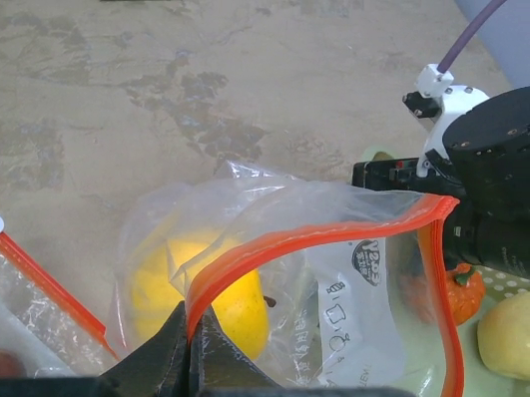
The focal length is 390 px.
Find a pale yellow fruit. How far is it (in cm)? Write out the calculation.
Location: (504, 328)
Opposite edges: (503, 300), (503, 374)
Apparent size = 374 − 300 = 74 px
True size ≈ 7.3 cm
Distance from the camera = focal length × true size ÷ apparent size = 390 × 7.3 ÷ 74 = 38.5 cm
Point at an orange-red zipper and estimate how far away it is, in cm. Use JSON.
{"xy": [1, 241], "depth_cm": 27.1}
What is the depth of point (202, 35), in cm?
49.5
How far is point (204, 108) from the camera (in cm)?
45.1
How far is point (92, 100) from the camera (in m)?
0.416
